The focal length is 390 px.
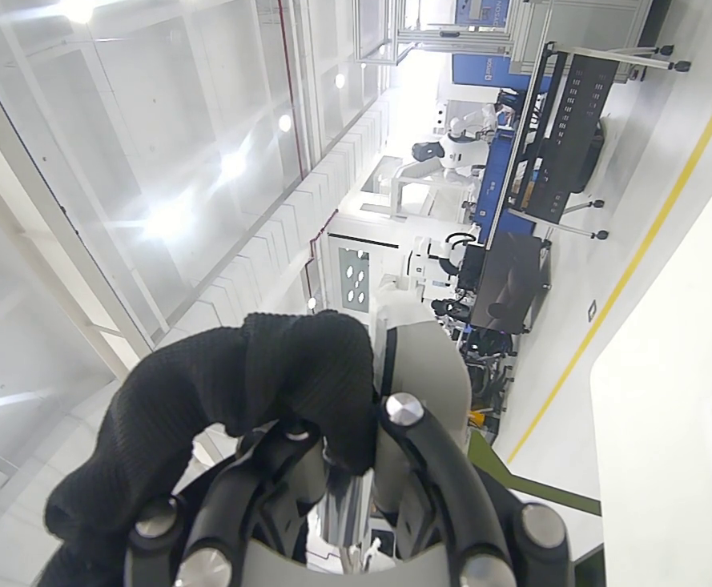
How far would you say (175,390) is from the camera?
8.0 cm

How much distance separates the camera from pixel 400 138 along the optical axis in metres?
6.141

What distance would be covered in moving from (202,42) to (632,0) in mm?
3478

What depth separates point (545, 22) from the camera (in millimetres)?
2553

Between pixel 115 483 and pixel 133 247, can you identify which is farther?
pixel 133 247

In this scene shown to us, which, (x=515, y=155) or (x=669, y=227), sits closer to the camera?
(x=669, y=227)

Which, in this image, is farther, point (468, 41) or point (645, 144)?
point (468, 41)

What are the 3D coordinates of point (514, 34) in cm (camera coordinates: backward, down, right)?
(-263.5, -172.2, 107.1)

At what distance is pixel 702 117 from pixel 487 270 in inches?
72.95

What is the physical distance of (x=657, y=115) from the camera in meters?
2.275

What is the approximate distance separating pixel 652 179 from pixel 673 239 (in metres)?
0.543

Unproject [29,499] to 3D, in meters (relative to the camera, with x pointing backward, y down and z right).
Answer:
(-3.005, 1.837, -2.922)

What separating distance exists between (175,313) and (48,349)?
1.200 meters

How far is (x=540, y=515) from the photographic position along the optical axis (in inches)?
2.88

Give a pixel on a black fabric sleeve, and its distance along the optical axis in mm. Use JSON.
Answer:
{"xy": [247, 387], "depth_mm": 82}

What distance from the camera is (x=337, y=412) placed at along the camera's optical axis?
89 millimetres

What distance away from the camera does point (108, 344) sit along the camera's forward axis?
3.326 meters

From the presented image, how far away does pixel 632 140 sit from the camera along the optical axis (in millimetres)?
2561
